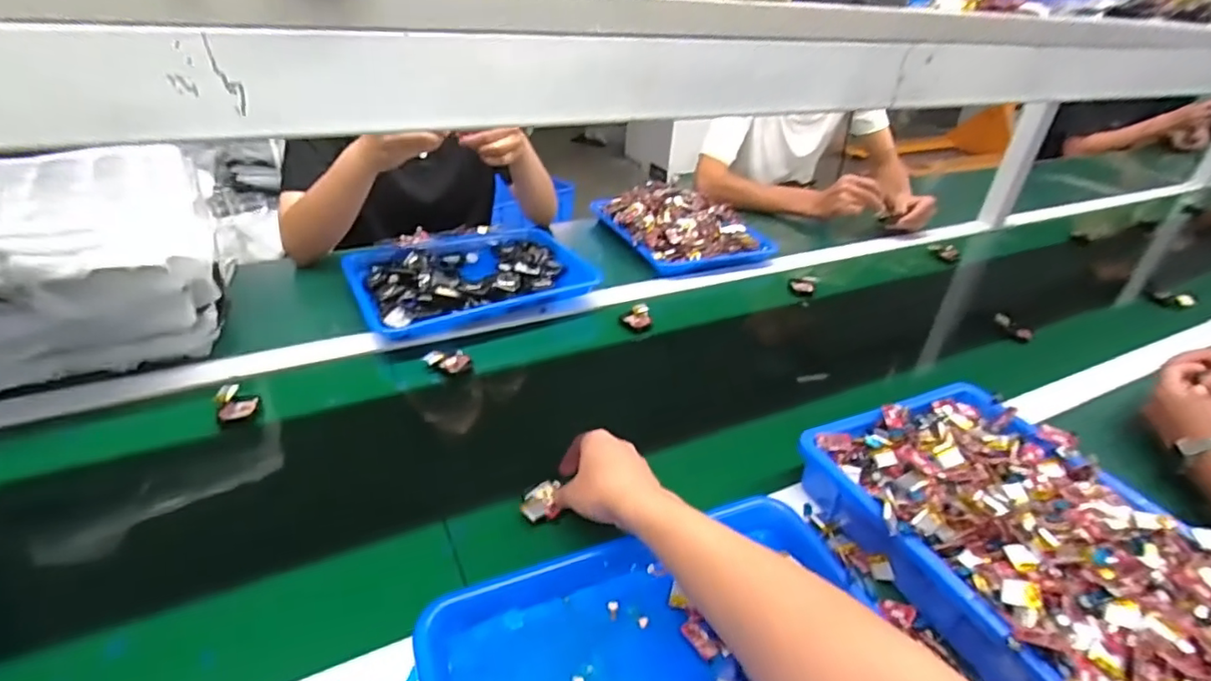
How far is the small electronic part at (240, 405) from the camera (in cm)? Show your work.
Opposite edges: (214, 401), (261, 401)
Actual size ~ 5.1 cm
Apparent size = 261 - 214 = 47 px
Focal length ~ 580 px
Distance = focal length * actual size / apparent size = 580 * 5.1 / 47 = 62.9 cm
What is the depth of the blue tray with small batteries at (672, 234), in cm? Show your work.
Opposite edges: (591, 205), (777, 250)
Actual size ~ 35.8 cm
Apparent size = sqrt((777 - 591)**2 + (250 - 205)**2) = 191 px
Distance = focal length * actual size / apparent size = 580 * 35.8 / 191 = 108.7 cm
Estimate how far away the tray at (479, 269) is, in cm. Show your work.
Opposite edges: (357, 307), (589, 262)
Actual size ~ 35.8 cm
Apparent size = sqrt((589 - 357)**2 + (307 - 262)**2) = 236 px
Distance = focal length * actual size / apparent size = 580 * 35.8 / 236 = 88.0 cm
